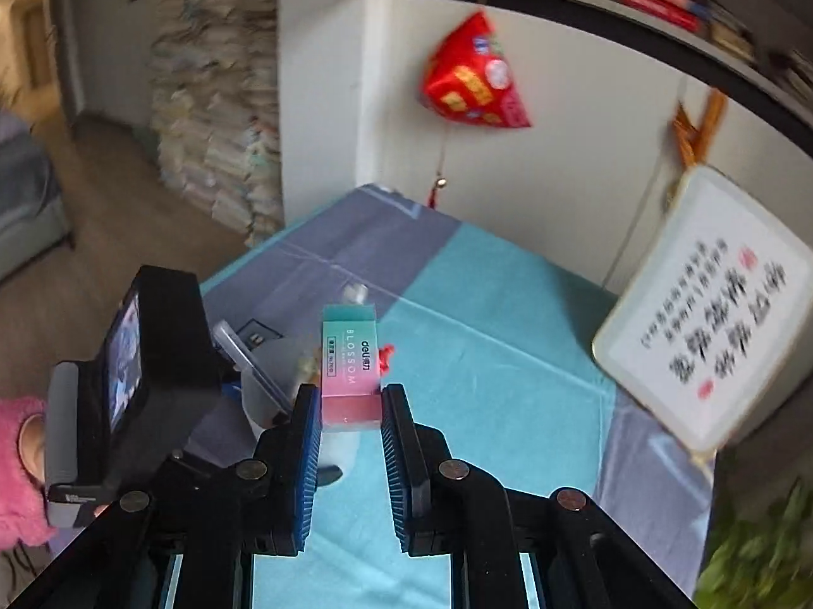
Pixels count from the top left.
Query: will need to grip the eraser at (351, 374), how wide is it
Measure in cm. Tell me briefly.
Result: Measured across, the eraser at (351, 374) comes to 1.9 cm.
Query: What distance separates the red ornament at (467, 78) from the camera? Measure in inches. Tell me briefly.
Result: Measured from the camera, the red ornament at (467, 78) is 18.5 in away.
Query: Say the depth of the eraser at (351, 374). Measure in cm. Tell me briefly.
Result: Measured from the camera, the eraser at (351, 374) is 12.6 cm away.
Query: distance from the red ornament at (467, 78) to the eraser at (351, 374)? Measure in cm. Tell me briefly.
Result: Going straight from the red ornament at (467, 78) to the eraser at (351, 374) covers 50.4 cm.
